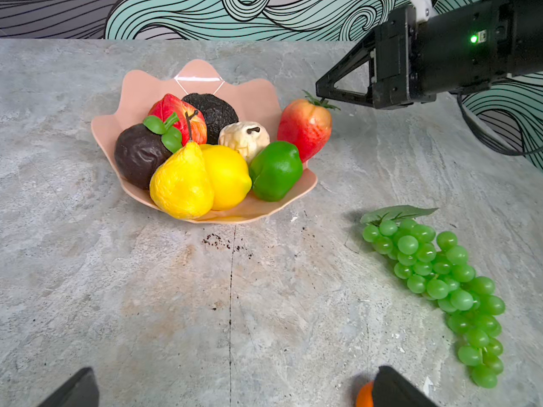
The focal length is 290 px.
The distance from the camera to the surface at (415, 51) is 25.3 cm.
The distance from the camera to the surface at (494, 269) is 41.4 cm.
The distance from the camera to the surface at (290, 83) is 55.8 cm.
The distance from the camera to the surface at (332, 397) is 25.7 cm.
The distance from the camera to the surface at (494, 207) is 49.9 cm.
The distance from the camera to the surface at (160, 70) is 47.5 cm.
